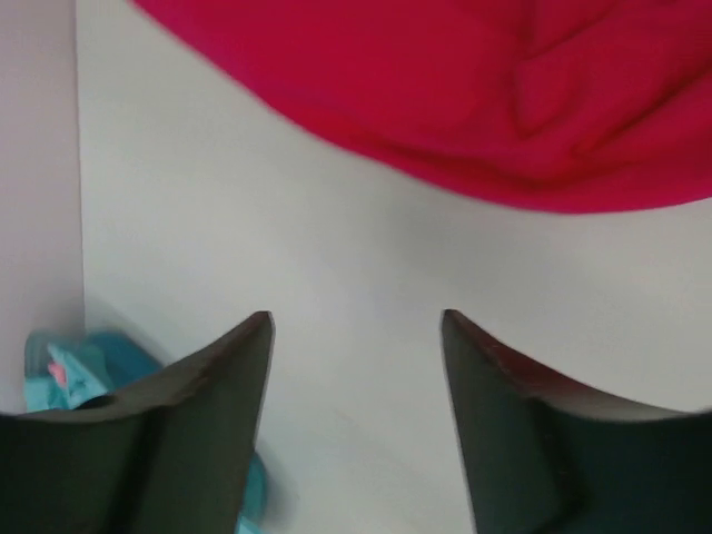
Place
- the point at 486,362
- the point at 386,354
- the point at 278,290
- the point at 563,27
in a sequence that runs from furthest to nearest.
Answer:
the point at 278,290 → the point at 386,354 → the point at 563,27 → the point at 486,362

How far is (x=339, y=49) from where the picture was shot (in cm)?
27.8

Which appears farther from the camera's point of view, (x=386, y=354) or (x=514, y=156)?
(x=386, y=354)

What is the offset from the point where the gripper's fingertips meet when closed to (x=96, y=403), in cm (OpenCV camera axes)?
(-4.5, 0.6, -7.2)

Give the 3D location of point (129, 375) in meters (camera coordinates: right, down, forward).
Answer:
(-0.252, 0.115, 0.472)

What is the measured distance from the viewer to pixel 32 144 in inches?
16.86

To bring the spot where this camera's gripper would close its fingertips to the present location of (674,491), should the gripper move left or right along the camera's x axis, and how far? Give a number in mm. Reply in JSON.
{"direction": "right", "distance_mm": 37}

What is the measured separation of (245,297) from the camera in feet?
1.323

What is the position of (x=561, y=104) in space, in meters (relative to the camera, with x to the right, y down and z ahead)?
(0.100, -0.082, 0.214)

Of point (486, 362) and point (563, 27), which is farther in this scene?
point (563, 27)

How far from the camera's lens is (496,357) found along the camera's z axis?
0.102 m

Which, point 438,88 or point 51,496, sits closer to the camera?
point 51,496

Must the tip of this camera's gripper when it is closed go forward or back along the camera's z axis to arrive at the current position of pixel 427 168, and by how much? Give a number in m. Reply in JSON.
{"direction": "forward", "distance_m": 0.113}

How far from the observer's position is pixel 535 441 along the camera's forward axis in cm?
7.8

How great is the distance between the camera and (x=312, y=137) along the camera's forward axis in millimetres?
313

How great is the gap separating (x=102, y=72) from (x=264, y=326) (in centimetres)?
39.5

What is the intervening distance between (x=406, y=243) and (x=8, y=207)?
415 millimetres

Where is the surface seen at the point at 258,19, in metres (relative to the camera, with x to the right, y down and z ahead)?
(-0.068, -0.169, 0.290)

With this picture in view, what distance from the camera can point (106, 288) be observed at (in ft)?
1.740

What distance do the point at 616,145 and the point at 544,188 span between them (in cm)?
3.8

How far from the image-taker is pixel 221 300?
0.422 meters

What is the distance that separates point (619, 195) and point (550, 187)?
0.105 ft

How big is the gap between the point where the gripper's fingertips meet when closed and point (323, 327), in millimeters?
218

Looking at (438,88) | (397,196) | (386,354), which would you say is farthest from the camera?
(386,354)

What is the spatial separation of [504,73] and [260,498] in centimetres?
44.1

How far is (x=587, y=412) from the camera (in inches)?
2.58

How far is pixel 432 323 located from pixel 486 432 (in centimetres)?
20.3
